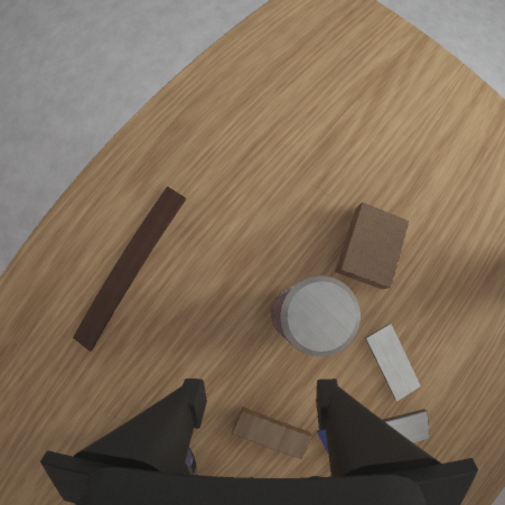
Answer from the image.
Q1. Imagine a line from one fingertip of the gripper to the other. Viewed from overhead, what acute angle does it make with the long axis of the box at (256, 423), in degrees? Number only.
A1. 24

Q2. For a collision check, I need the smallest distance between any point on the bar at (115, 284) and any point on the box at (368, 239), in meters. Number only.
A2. 0.169

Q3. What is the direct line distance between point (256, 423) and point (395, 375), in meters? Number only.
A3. 0.149

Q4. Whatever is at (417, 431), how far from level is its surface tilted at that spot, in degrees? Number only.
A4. 0

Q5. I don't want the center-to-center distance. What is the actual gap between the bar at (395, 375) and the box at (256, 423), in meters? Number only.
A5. 0.094

